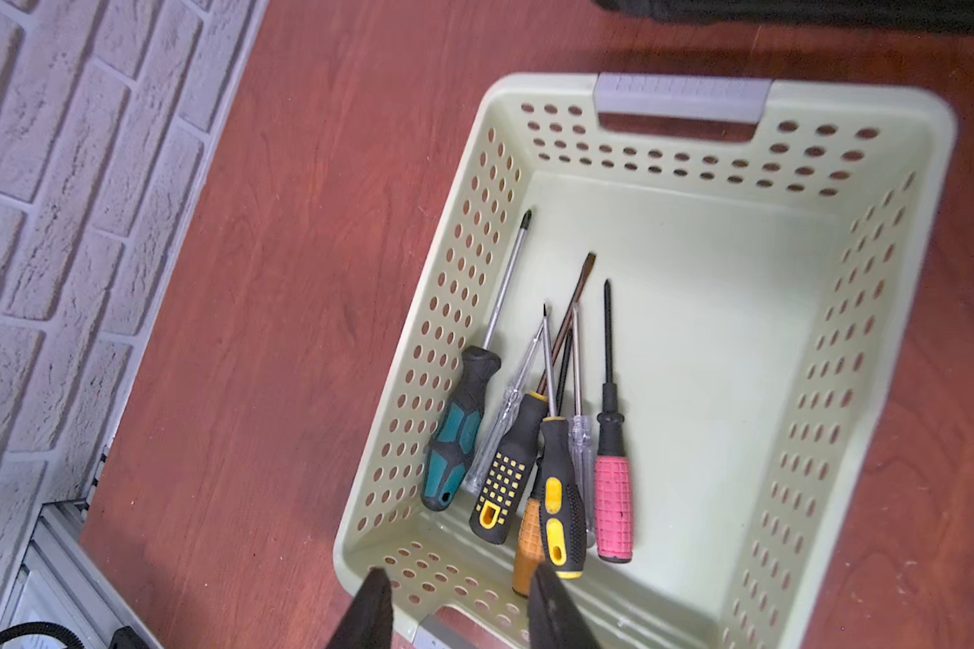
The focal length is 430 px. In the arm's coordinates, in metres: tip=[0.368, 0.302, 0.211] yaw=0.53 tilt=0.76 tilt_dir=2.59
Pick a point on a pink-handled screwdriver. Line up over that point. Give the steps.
Pink-handled screwdriver: at (612, 495)
Where the gripper would land: (595, 496)
Offset right in the picture: about 0.010 m
Offset up in the picture: about 0.001 m
Picture right, in the arm's axes = (cos(yaw), sin(yaw)) = (cos(0.53), sin(0.53)) = (0.863, 0.506)
Picture up, in the arm's axes = (-sin(yaw), cos(yaw)) = (-0.506, 0.863)
Move = offset right * picture right + offset up * picture up = 0.010 * (0.863, 0.506) + 0.001 * (-0.506, 0.863) = (0.008, 0.006) m
Target = tip + move = (0.368, 0.302) + (0.008, 0.006) = (0.376, 0.308) m
Length of the move = sqrt(0.008^2 + 0.006^2) = 0.010 m
Already lined up (within 0.02 m)? 0.010 < 0.02, so yes
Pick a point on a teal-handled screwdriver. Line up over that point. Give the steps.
Teal-handled screwdriver: at (459, 435)
Where the gripper would land: (595, 496)
Offset right in the picture: about -0.085 m
Offset up in the picture: about 0.033 m
Picture right, in the arm's axes = (cos(yaw), sin(yaw)) = (cos(0.53), sin(0.53)) = (0.863, 0.506)
Picture up, in the arm's axes = (-sin(yaw), cos(yaw)) = (-0.506, 0.863)
Move = offset right * picture right + offset up * picture up = -0.085 * (0.863, 0.506) + 0.033 * (-0.506, 0.863) = (-0.090, -0.015) m
Target = tip + move = (0.368, 0.302) + (-0.090, -0.015) = (0.278, 0.287) m
Length of the move = sqrt((-0.090)^2 + (-0.015)^2) = 0.091 m
Already lined up (within 0.02 m)? 0.091 >= 0.02, so no
